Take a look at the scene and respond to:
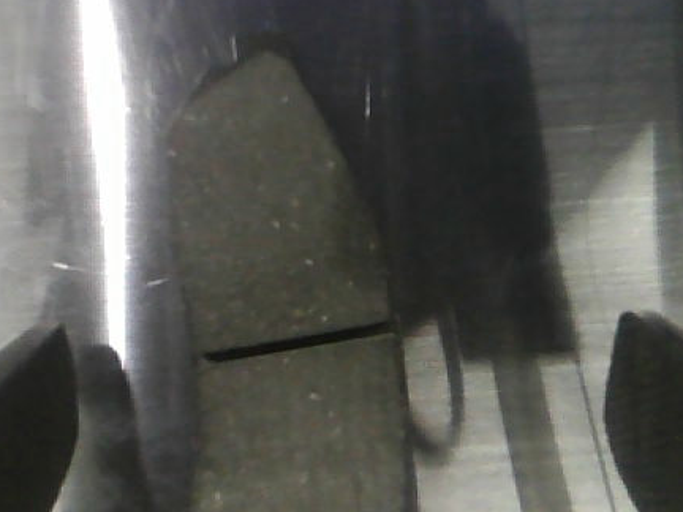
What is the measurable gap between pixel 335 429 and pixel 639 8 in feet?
0.329

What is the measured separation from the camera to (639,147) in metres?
0.149

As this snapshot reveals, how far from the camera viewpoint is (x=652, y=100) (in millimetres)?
150

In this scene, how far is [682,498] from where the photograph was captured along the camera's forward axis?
0.342 feet

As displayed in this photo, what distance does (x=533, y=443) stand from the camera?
144mm

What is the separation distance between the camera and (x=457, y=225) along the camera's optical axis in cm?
14.6

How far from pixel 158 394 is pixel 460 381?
0.054m

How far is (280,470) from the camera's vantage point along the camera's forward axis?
0.131 m

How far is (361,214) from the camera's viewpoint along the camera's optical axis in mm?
139

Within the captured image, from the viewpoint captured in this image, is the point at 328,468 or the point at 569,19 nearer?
the point at 328,468

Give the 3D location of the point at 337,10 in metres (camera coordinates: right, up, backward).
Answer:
(-0.001, 0.048, -0.148)

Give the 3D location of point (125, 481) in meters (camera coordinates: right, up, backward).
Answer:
(-0.037, -0.038, -0.140)

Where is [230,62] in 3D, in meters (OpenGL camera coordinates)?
(-0.021, 0.037, -0.147)

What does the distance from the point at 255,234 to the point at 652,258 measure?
0.243ft

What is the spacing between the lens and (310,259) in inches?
5.34

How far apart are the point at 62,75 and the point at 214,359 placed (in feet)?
0.197

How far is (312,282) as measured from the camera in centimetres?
13.5

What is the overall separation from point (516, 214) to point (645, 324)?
38mm

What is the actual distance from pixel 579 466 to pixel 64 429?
88mm
